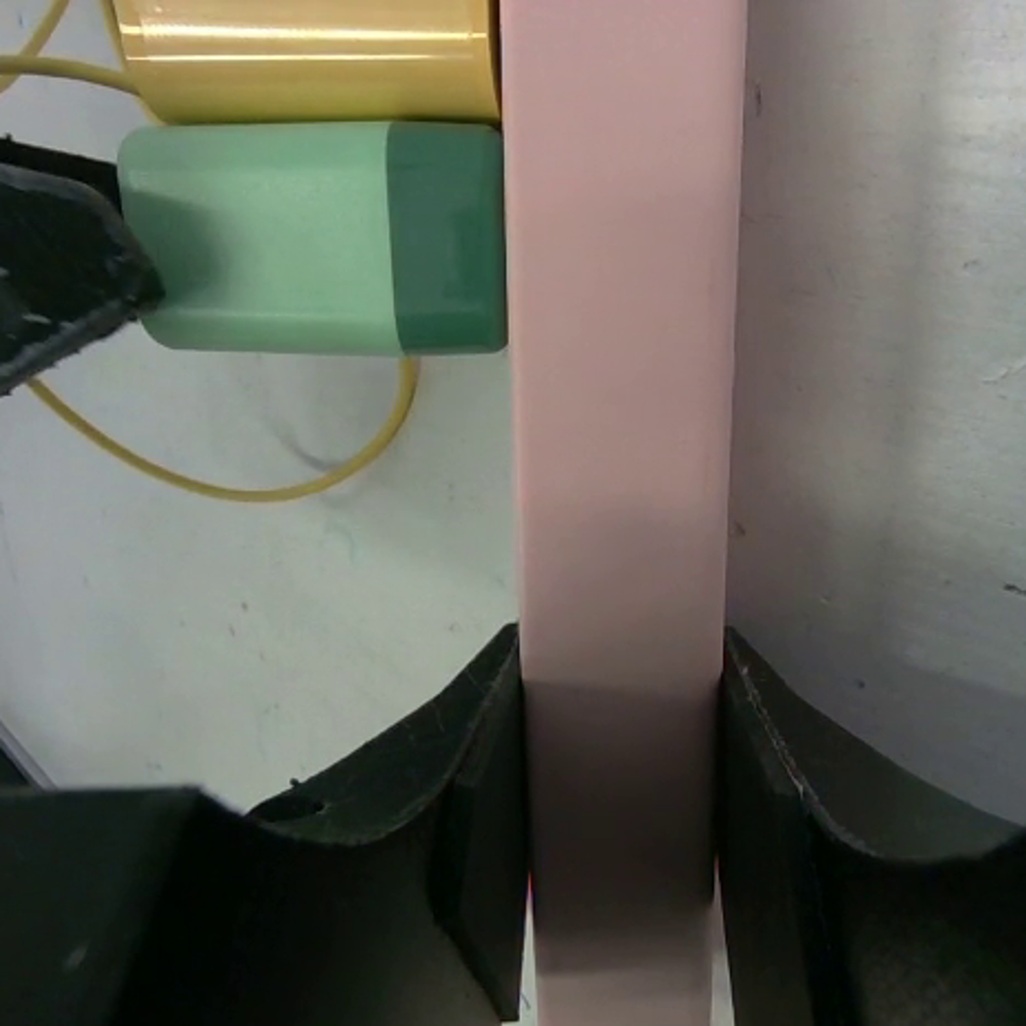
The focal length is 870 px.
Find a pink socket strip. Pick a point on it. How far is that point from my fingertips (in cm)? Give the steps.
Where the fingertips would meet: at (626, 647), depth ≈ 14.9 cm
Pink socket strip: at (624, 87), depth ≈ 9.3 cm
Ahead = object depth - fingertip depth = 9.3 - 14.9 = -5.6 cm
Right of the fingertips ≈ 0.0 cm
Down from the fingertips ≈ -6.7 cm
Distance = √(ahead² + right² + down²) = √((-5.6)² + 0.0² + (-6.7)²) = 8.7 cm
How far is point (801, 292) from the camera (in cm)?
12.6
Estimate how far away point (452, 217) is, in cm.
10.0
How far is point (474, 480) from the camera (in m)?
0.181
